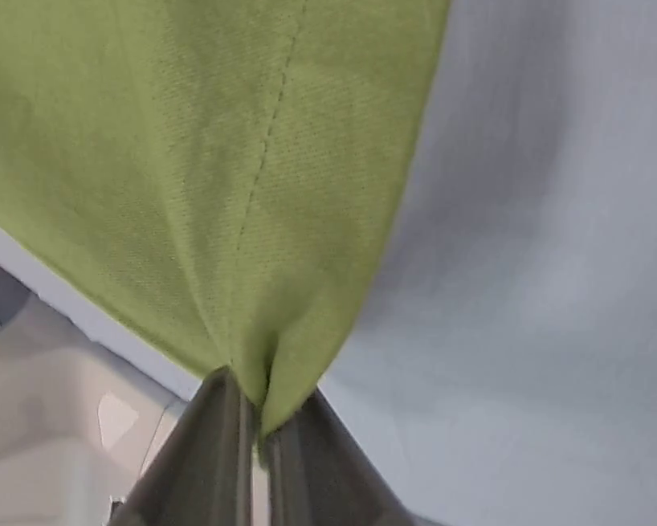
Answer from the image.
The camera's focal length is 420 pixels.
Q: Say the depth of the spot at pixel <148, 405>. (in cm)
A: About 16.1 centimetres.
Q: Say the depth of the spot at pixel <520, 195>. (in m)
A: About 0.079 metres.
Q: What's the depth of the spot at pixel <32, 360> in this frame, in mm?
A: About 174 millimetres.
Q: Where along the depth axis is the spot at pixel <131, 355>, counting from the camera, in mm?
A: About 159 millimetres.
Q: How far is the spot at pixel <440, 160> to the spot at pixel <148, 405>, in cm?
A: About 14.7 centimetres.
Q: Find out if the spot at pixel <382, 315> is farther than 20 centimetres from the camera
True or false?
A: False.
